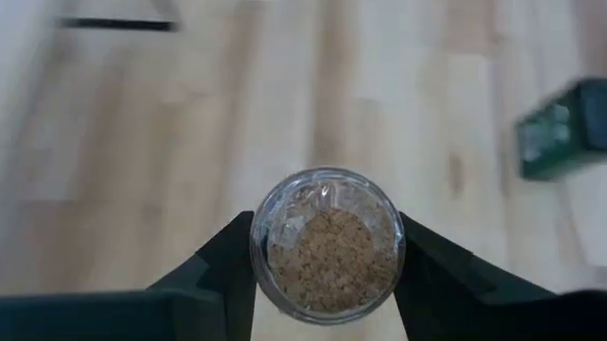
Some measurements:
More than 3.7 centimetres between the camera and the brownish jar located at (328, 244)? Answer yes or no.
Yes
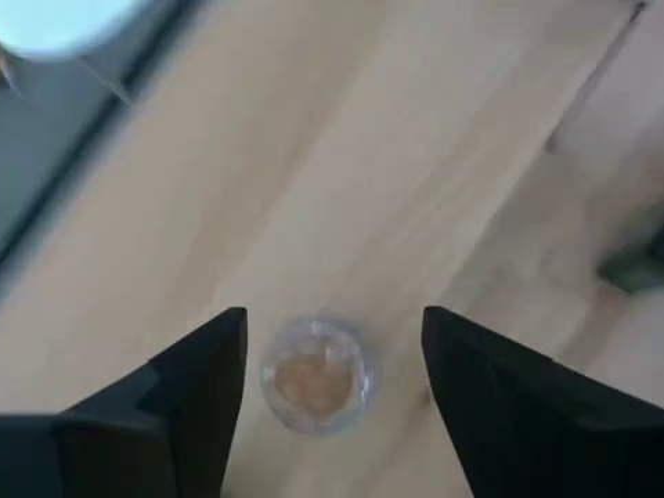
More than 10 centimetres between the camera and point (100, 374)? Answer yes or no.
Yes
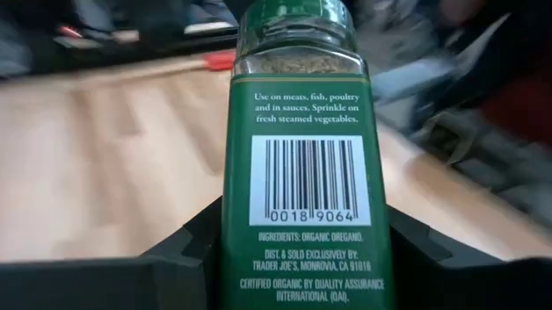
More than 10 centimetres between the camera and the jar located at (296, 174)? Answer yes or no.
No
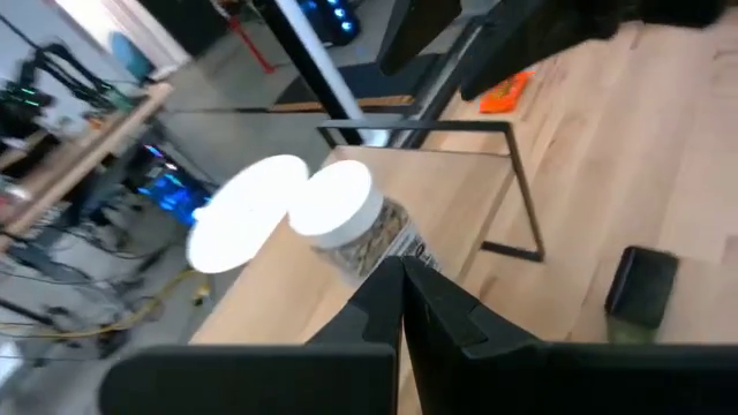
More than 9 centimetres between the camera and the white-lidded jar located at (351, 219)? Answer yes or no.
Yes
